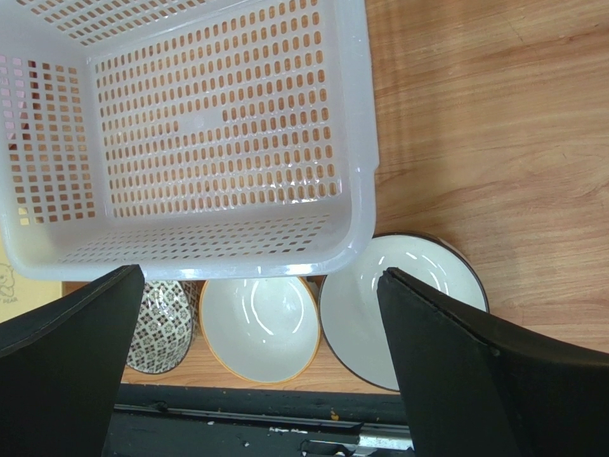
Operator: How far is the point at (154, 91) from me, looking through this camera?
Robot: ~15.6 inches
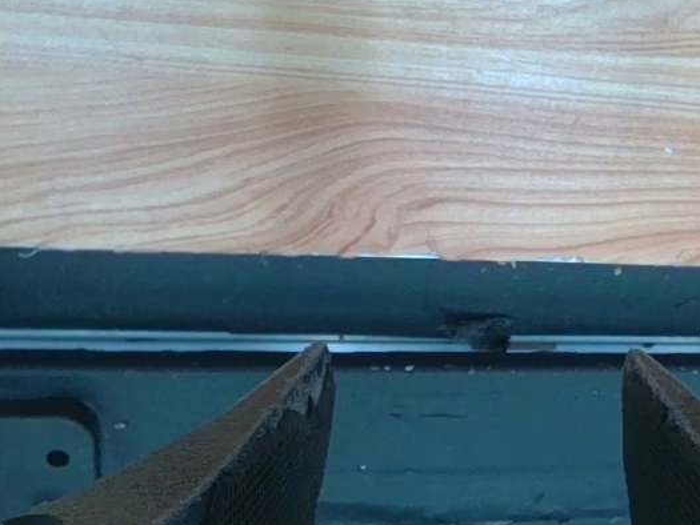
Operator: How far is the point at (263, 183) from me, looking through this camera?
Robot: ~9.6 inches
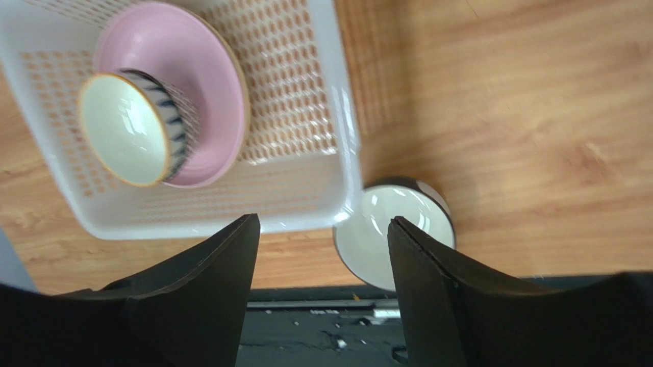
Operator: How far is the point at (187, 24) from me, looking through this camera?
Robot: ~13.4 inches
